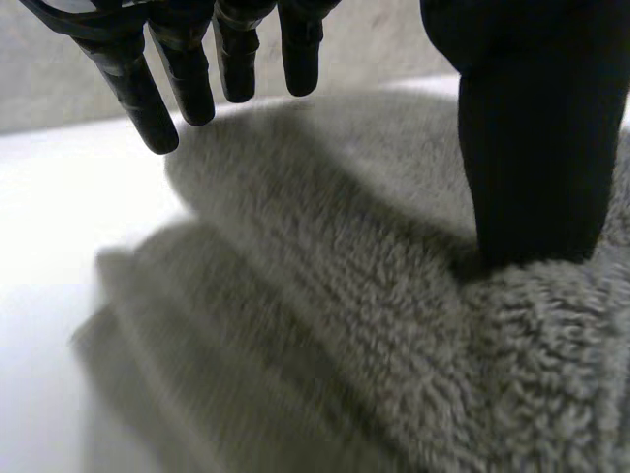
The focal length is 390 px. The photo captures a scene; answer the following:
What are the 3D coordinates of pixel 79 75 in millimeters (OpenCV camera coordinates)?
(-304, -211, 492)

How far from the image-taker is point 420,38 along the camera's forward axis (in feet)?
2.39

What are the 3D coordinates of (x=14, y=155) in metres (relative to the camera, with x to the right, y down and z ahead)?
(-0.329, -0.092, 0.418)

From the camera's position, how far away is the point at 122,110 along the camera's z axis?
0.53 m

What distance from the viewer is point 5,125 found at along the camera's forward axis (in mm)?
475

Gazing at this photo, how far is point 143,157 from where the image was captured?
0.40 metres

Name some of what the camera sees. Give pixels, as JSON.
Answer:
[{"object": "towel", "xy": [374, 326]}]

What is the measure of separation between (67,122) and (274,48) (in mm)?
314

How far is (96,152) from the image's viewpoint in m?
0.42

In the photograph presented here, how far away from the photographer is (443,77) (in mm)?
781

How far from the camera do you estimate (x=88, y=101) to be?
50.8 centimetres

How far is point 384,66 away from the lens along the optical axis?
0.71m

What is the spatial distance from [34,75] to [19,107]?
0.04 meters

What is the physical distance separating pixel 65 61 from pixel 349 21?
0.43 meters
